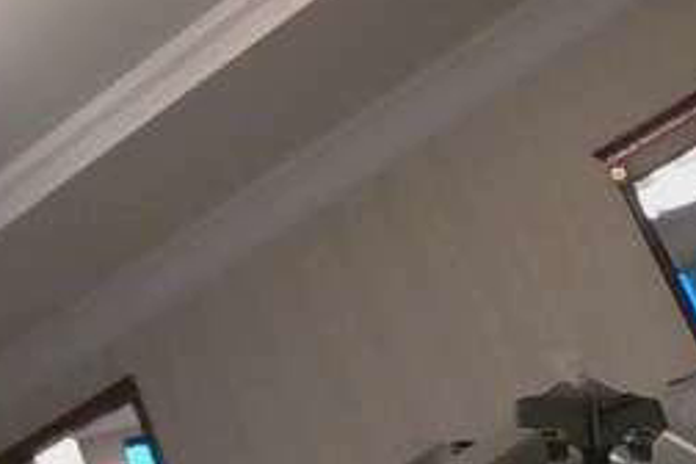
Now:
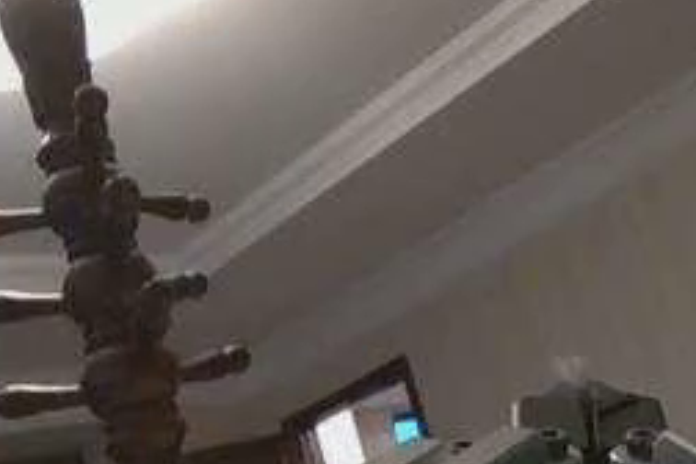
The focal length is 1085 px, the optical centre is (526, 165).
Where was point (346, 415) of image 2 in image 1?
[69, 443]
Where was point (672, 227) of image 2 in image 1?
[406, 228]
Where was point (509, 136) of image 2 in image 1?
[235, 141]
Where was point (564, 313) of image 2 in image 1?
[300, 320]
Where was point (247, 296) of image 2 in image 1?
out of view
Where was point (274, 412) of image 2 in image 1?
out of view
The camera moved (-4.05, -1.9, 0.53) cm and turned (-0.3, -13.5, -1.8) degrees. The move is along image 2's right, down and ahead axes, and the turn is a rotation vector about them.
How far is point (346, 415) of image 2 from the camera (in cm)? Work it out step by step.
Match in image 1: (69, 443)
Lens distortion: small
Corrected for the turn = (69, 443) rotated by (0.3, 13.5, 1.8) degrees = (340, 409)
Shift in x = 340 − 346 = -6 px, too small to triangulate
Depth by eye ≈ 519.8 cm
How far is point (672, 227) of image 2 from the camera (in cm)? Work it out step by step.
Match in image 1: (406, 228)
Lens distortion: small
Corrected for the turn = (406, 228) rotated by (0.3, 13.5, 1.8) degrees = (661, 223)
Shift in x = 661 − 672 = -11 px
Pixels from centre = 661 − 526 = 135 px
Depth = (focal length × move right − pixels from centre × move ahead) / shift = (1085 × (-4.05) − 135 × 0.53) / (-11) = (-4394.25 − 71.55) / (-11) = -4465.8 / (-11) = 406.0 cm
